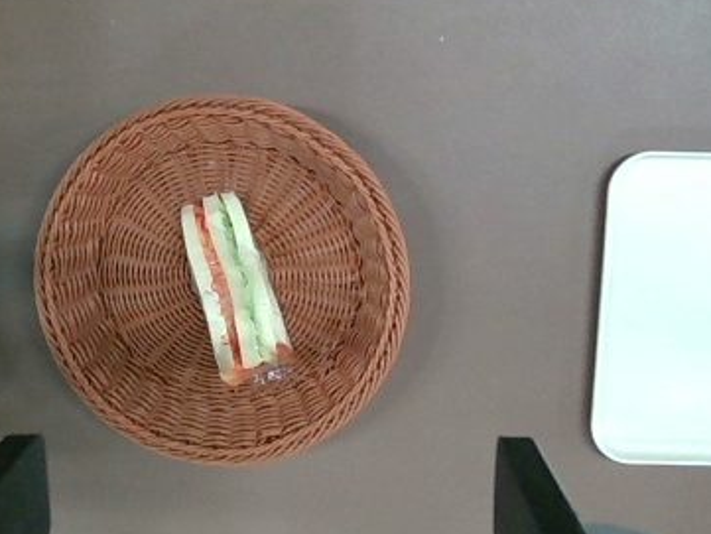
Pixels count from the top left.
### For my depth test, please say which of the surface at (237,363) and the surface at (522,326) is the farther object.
surface at (522,326)

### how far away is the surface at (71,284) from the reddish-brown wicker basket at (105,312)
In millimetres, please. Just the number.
39

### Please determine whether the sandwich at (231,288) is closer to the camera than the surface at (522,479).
No.

